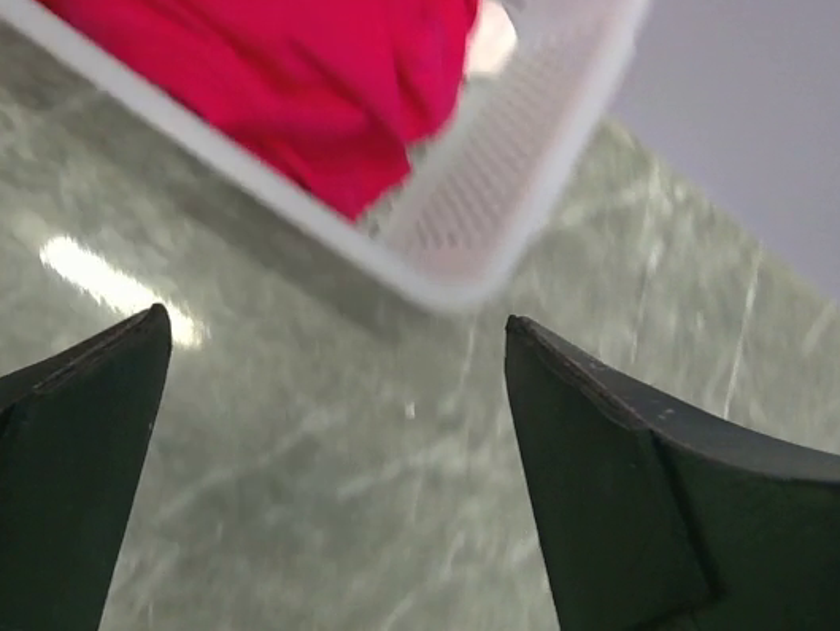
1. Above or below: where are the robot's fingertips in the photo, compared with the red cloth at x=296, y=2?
below
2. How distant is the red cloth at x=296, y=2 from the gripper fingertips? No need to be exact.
18 centimetres
